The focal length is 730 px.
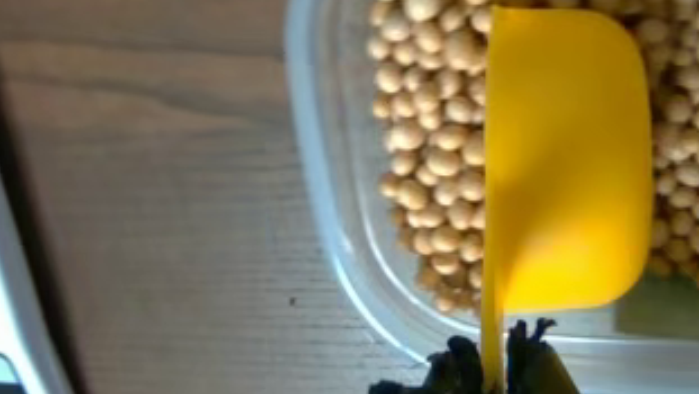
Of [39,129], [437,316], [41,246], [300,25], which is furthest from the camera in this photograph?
[41,246]

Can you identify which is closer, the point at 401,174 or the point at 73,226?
the point at 401,174

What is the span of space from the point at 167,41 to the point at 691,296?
0.572 feet

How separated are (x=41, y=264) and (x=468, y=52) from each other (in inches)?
8.23

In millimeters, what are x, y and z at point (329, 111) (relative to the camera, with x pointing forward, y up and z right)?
(155, 18, -4)

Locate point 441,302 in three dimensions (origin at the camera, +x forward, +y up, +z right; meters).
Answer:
(0.171, -0.024, 0.022)

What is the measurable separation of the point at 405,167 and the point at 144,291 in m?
0.153

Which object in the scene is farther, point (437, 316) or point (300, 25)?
point (437, 316)

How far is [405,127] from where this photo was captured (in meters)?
0.168

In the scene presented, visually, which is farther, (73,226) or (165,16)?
(73,226)

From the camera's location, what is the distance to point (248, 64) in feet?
0.772

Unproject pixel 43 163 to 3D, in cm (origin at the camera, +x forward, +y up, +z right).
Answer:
(27.9, 1.3, -10.6)

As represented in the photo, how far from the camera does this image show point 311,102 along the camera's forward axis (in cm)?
15.2

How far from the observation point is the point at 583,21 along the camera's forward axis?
0.124 meters

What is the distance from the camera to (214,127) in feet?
0.817

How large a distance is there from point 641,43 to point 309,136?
7.2 centimetres

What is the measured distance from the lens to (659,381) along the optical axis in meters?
0.154

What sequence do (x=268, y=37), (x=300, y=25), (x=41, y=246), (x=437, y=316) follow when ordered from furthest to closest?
(x=41, y=246) > (x=268, y=37) > (x=437, y=316) > (x=300, y=25)

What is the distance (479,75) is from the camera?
158 millimetres

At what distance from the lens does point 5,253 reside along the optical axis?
0.280 meters

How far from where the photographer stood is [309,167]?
15.8 centimetres

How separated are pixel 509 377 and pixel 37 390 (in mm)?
259
